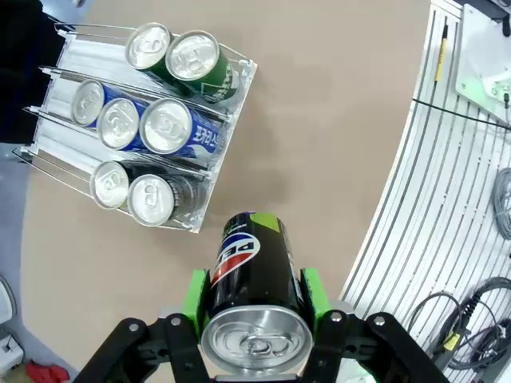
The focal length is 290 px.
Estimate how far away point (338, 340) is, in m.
0.09
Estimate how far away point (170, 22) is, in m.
0.38
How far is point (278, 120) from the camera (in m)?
0.38
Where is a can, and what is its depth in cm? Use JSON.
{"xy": [256, 334], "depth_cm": 10.8}
